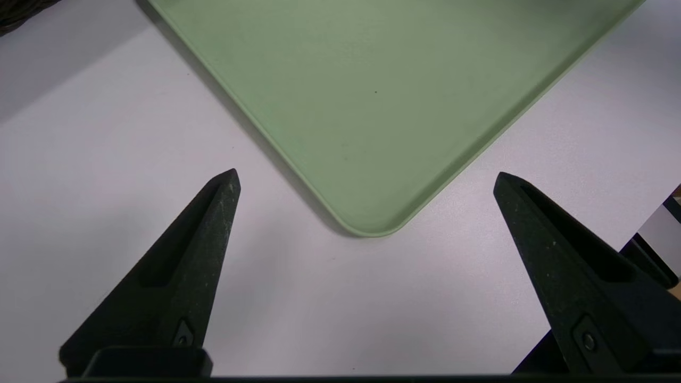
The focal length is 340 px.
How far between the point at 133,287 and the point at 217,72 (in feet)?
0.679

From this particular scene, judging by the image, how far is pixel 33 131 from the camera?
224 mm

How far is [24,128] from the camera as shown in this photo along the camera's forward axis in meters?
0.223

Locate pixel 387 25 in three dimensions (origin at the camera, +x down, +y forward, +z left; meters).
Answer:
(-0.134, 0.271, -0.038)

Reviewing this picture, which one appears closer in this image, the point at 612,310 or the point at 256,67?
the point at 612,310

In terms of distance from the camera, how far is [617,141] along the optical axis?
0.294 meters

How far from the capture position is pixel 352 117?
257mm

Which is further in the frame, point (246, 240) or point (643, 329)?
point (246, 240)

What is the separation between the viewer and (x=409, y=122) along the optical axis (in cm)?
26.4

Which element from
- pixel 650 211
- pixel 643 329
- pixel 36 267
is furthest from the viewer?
pixel 650 211

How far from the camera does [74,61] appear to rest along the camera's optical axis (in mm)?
233

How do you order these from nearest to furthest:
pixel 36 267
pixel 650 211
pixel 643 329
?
pixel 643 329
pixel 36 267
pixel 650 211

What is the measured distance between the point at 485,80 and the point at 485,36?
0.126 feet

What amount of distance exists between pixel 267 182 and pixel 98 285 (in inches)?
5.02

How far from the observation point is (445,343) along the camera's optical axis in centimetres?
25.0

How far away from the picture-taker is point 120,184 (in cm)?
22.9

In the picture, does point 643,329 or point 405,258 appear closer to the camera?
point 643,329

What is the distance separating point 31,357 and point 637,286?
299 millimetres

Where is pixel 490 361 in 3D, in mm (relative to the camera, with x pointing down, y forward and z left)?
(125, 254, -113)

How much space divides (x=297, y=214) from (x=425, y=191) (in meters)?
0.098

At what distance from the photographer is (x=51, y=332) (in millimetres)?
212

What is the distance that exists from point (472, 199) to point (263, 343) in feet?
0.611

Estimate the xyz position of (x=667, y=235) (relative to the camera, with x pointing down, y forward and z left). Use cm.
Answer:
(3.7, 30.2, -29.1)
